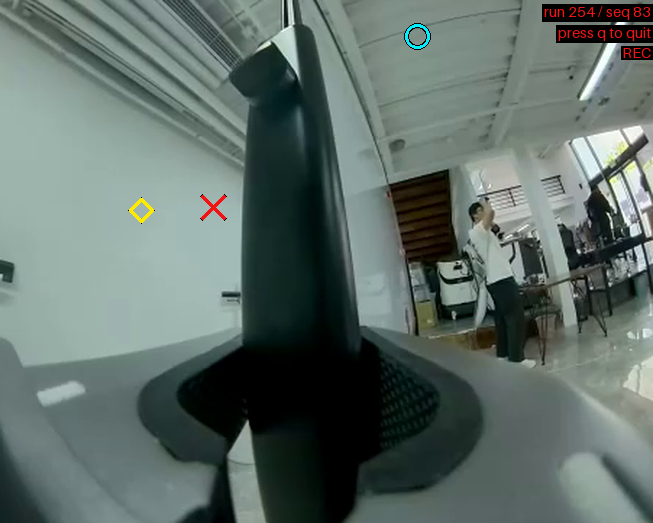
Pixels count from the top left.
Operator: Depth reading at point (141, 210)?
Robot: I'd estimate 1.18 m.
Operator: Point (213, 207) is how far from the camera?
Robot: Roughly 1.83 m.
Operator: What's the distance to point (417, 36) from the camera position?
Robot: Roughly 1.13 m from the viewpoint.
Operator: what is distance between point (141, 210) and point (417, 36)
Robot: Just about 2.52 m.
